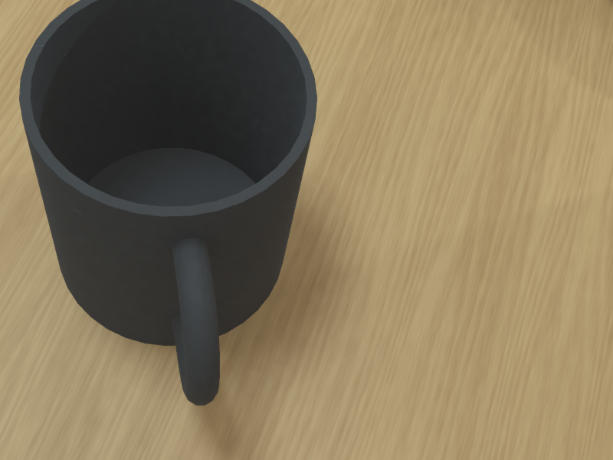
Input: Range to the mug seen at (169, 143)? Roughly is fine.
Output: Looks like 35 centimetres.
Input: How far away from the viewer does the point at (61, 90) sit? Roughly is fine.
Output: 29 centimetres from the camera.
Input: How far apart are the mug seen at (169, 143) and the point at (218, 2) in real space, point to point? Roughly is fine.
Output: About 8 centimetres.
Input: Determine the distance from the point at (106, 321) to the point at (281, 231). Roughly is fine.
Output: 7 centimetres
Input: depth of the point at (281, 231)
Roughly is fine.
Output: Close to 29 centimetres.
Input: How far off is the point at (218, 2) from whoever took this picture? Roughly is fine.
Output: Around 28 centimetres.
Input: How much distance separates the camera from the point at (222, 170)? Roughly is fine.
Output: 35 centimetres from the camera.
